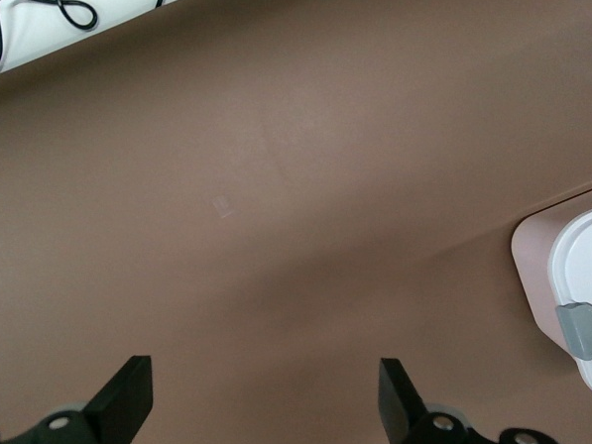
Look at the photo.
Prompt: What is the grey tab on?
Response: The grey tab is on the edge of the white lid.

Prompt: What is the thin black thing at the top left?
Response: It is a black cable.

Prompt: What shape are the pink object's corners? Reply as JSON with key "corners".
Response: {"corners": "rounded"}

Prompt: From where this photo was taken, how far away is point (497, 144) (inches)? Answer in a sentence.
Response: That's 21 inches.

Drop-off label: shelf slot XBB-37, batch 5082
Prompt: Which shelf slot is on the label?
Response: The shelf slot is XBB-37.

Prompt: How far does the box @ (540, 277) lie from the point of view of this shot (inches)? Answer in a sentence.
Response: I'd estimate 18 inches.

